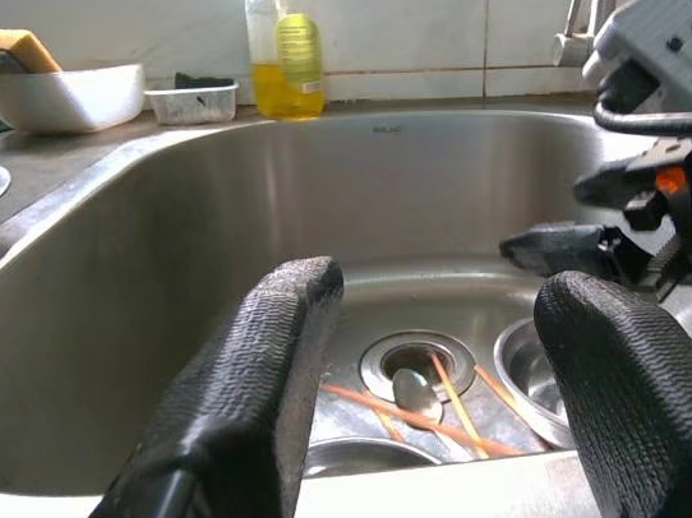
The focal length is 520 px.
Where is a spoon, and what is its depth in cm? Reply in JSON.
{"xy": [414, 392], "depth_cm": 44.5}
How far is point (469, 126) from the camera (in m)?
0.55
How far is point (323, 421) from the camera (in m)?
0.42
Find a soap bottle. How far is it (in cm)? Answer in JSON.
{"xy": [282, 31], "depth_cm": 49.3}
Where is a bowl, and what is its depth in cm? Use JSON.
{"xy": [67, 101], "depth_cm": 45.0}
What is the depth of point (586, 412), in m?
0.08
